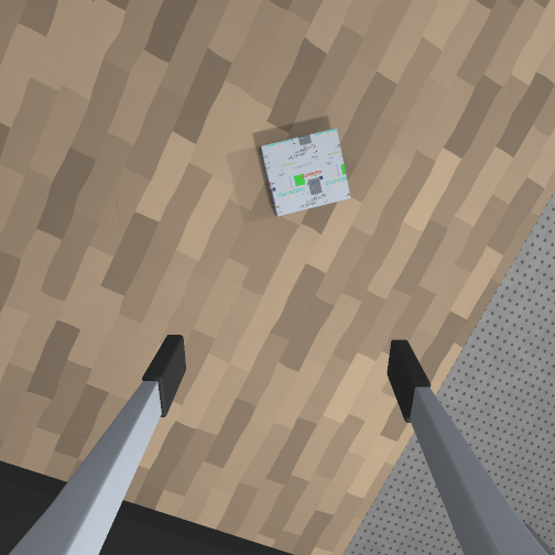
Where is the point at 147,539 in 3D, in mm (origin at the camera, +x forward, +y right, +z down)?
(521, -172, 347)

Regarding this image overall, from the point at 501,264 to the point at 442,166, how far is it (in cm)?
14.5

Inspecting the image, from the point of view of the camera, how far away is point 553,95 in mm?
436

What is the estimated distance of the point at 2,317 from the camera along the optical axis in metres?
0.422

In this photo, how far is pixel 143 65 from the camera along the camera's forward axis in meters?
0.388

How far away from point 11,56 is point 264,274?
32.5 centimetres

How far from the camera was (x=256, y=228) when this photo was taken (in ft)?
1.414

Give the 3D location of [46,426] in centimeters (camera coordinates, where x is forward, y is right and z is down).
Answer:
(45.1, -26.4, 17.1)

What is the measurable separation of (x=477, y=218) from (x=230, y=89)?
0.318 meters

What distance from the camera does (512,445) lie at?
1.573 meters

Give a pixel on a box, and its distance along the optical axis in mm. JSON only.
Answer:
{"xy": [305, 172], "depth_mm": 400}

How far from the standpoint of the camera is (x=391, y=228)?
0.447 meters

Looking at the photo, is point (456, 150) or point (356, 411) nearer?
point (456, 150)

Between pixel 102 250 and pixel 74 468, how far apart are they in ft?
0.866

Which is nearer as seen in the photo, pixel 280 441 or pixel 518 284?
pixel 280 441

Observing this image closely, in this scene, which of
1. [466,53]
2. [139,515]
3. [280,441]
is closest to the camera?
[466,53]

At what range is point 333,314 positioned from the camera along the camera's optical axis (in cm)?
46.1

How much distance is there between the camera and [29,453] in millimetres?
455
